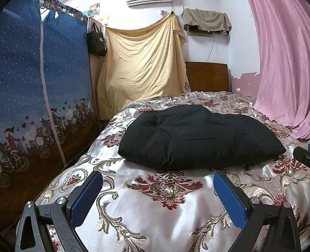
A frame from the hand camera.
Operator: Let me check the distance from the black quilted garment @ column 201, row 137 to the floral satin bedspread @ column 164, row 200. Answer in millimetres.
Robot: 195 mm.
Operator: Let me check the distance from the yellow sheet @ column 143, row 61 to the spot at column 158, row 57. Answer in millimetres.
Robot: 213 mm.
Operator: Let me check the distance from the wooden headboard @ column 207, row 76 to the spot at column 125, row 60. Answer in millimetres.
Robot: 1240 mm.
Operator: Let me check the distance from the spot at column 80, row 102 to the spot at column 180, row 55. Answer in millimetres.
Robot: 1511 mm.
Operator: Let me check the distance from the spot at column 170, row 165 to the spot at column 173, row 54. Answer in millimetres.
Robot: 1761 mm.
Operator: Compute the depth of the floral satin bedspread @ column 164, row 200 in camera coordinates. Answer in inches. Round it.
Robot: 7 in.
